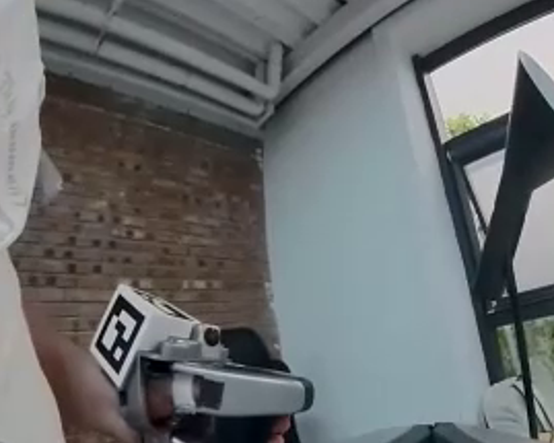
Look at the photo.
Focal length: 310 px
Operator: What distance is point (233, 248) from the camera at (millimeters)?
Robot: approximately 1943 millimeters
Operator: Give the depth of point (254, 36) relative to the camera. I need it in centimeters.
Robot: approximately 200.7 centimeters
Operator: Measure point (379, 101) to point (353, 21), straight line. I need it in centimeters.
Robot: approximately 53.4 centimeters
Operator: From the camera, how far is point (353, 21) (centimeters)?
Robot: approximately 160.4 centimeters
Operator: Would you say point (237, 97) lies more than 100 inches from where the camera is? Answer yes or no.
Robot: no
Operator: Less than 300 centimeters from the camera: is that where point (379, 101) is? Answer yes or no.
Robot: yes
